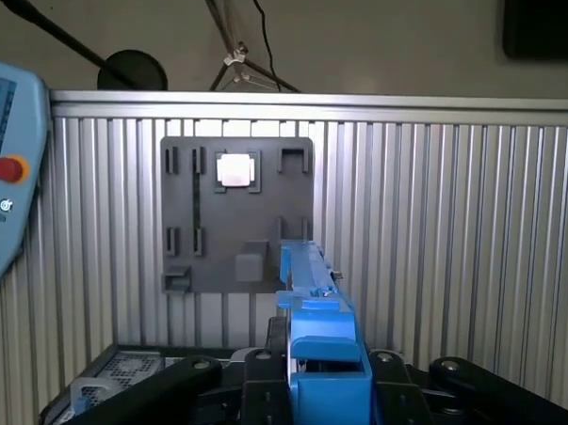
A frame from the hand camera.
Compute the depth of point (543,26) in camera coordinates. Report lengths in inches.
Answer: 49.3 in
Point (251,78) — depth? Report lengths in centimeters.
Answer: 116.9 cm
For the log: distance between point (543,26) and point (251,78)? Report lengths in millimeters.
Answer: 992 mm
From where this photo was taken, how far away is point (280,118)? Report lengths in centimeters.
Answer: 50.8 cm
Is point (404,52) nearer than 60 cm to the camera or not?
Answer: no
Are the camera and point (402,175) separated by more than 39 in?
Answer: no
